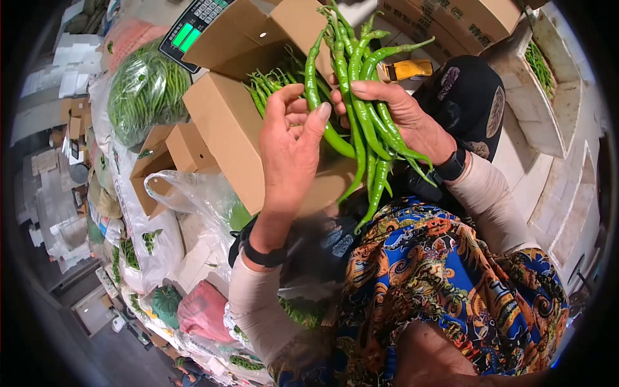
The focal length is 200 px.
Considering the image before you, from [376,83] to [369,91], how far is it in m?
0.013

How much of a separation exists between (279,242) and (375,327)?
0.161 meters

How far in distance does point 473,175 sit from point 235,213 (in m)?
0.470

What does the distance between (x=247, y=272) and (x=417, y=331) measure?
22.0cm

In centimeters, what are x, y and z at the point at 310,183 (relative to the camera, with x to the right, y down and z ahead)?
(0.0, 0.1, 20.5)

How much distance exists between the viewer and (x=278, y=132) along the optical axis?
19.3 cm

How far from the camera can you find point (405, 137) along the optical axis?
0.763 feet

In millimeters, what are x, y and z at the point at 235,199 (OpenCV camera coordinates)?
(-178, 40, 442)

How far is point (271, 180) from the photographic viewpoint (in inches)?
7.88

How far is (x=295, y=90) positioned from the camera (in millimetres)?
212

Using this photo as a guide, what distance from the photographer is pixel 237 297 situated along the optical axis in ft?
0.802

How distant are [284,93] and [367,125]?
9.7cm

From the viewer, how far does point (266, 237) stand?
215 mm

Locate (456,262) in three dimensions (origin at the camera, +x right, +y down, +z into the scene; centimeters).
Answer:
(18.4, 10.1, 18.4)

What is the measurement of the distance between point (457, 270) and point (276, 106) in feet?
0.928

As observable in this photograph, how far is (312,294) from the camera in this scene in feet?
2.452

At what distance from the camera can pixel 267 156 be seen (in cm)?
19.4

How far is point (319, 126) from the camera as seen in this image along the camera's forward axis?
0.199m
